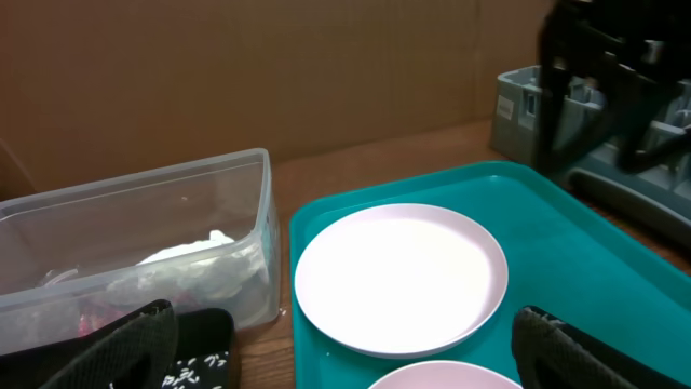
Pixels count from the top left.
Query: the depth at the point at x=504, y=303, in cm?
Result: Approximately 28.6 cm.
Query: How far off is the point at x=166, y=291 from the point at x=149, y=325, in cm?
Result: Best guess: 20.4 cm.
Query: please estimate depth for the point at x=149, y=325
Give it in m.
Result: About 0.083 m.
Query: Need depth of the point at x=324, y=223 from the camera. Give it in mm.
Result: About 425 mm from the camera.
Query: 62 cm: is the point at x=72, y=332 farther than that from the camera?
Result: nope
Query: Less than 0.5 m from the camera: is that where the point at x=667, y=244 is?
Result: yep
